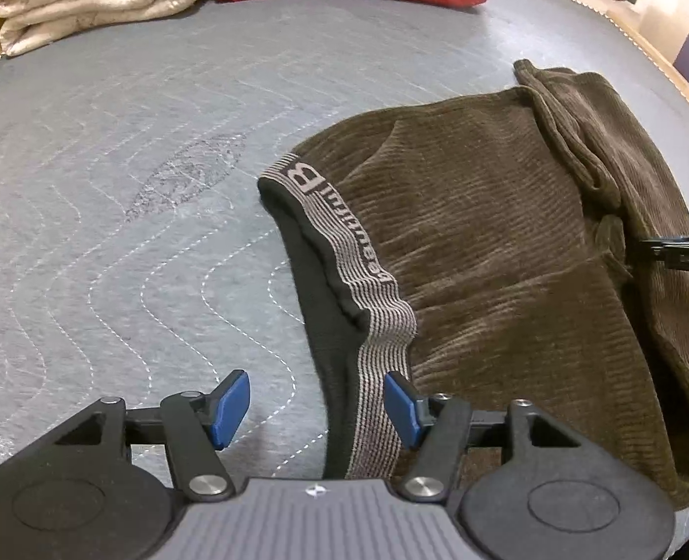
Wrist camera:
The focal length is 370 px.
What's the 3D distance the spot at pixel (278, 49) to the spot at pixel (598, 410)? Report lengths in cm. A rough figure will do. 57
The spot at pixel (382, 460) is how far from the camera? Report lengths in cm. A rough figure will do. 20
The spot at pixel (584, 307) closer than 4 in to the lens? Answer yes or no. No
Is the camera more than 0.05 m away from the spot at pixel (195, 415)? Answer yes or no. Yes
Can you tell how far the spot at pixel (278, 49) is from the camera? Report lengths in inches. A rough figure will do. 18
